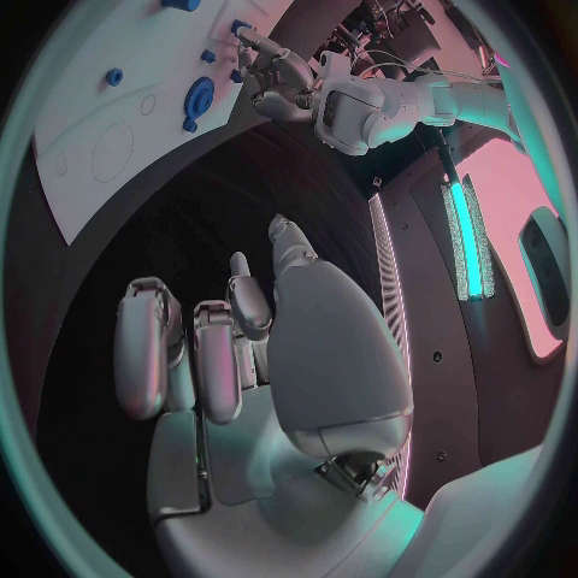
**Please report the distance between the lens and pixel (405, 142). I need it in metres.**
Depth: 1.642 m.

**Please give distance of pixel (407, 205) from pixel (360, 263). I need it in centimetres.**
Close to 115.9 cm.

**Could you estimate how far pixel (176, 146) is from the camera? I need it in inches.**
About 8.6 in from the camera.

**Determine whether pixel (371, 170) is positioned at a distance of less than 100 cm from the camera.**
nope

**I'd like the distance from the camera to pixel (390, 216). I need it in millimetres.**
Pixel (390, 216) sits about 1842 mm away.

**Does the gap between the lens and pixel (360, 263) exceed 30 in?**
yep

